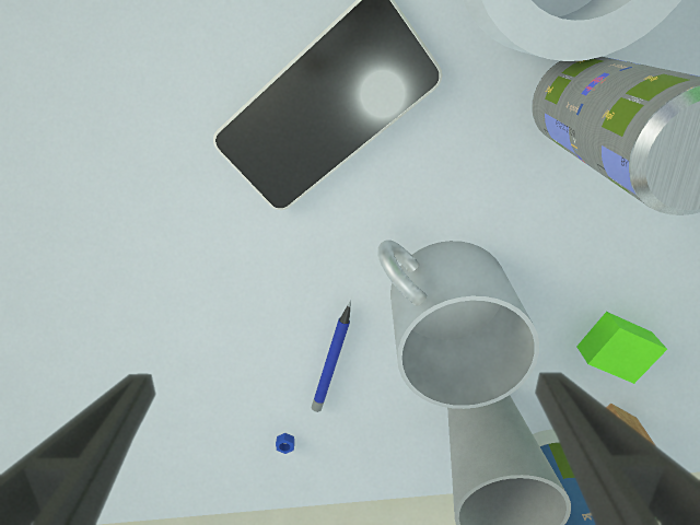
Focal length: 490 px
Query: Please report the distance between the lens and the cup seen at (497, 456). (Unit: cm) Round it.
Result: 34 cm
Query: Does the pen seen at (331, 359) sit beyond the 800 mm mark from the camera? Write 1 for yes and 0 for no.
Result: 0
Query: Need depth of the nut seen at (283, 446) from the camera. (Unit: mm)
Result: 450 mm
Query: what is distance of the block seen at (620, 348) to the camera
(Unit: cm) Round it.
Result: 37 cm
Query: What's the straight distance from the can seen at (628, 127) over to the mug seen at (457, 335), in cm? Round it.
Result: 22 cm
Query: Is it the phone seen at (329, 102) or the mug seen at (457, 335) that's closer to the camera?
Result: the phone
